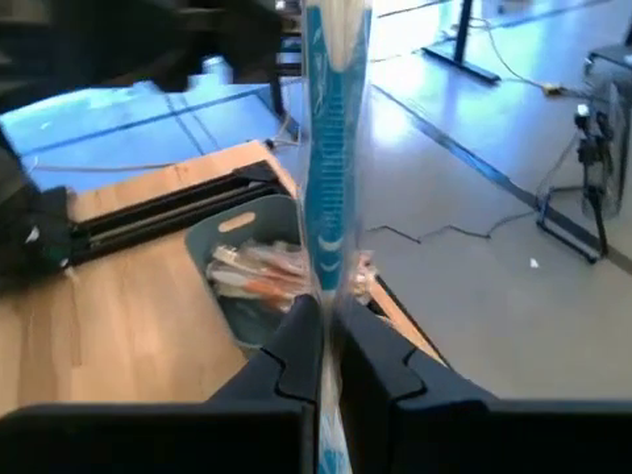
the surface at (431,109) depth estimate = 9ft.
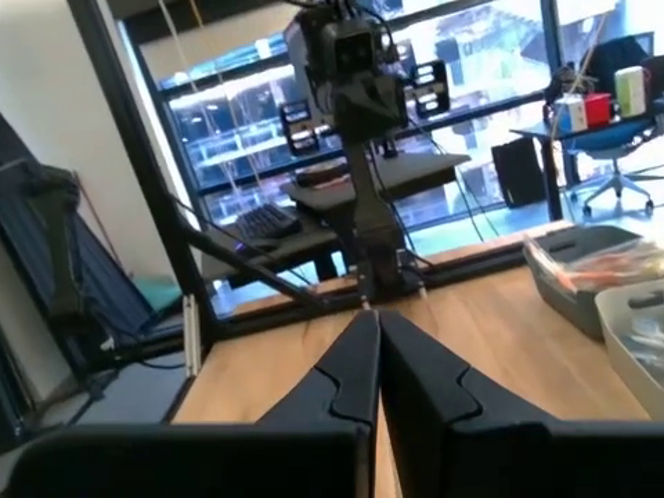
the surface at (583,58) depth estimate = 9ft.
